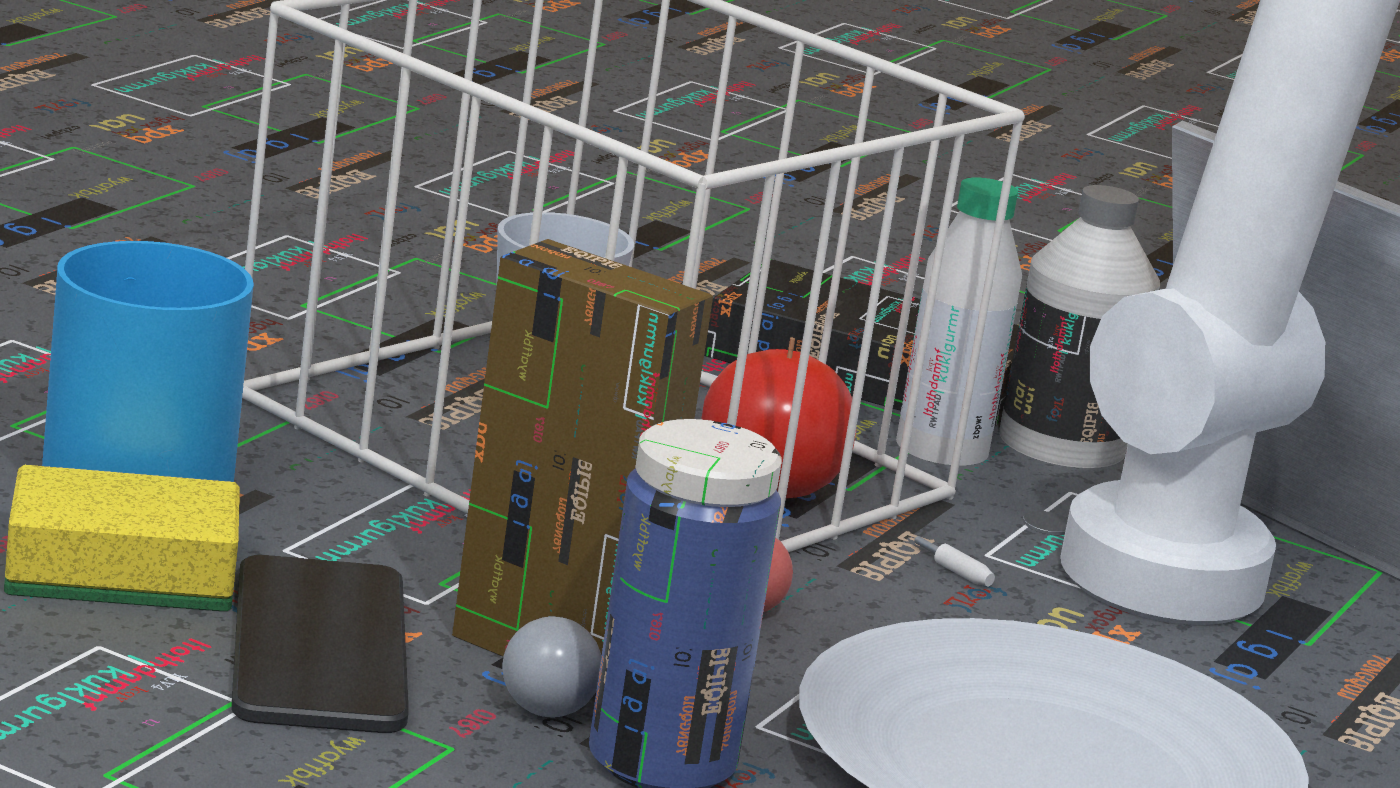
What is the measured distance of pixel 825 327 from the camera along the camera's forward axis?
5.815 ft

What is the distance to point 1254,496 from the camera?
70.00 inches

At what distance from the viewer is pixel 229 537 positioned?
1.486 meters

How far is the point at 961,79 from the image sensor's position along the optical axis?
2499 millimetres

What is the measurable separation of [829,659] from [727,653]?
0.129 meters

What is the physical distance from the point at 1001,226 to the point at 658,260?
38.0cm

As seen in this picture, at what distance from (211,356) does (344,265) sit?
1.305 feet

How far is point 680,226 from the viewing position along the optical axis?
2.088 meters

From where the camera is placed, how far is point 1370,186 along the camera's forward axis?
2.389 m

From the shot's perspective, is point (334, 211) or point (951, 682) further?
point (334, 211)

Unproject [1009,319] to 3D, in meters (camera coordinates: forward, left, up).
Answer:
(1.765, -0.162, 0.039)

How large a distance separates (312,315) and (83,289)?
0.173 meters

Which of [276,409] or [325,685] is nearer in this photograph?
[325,685]

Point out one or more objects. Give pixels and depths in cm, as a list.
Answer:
- plug (959, 562): 164.5 cm
- sponge (122, 538): 147.8 cm

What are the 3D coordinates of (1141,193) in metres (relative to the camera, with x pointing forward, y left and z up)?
(2.294, -0.300, 0.136)

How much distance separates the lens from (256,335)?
5.956 ft

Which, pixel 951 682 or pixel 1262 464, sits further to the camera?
pixel 1262 464

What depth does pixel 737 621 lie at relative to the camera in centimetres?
137.2
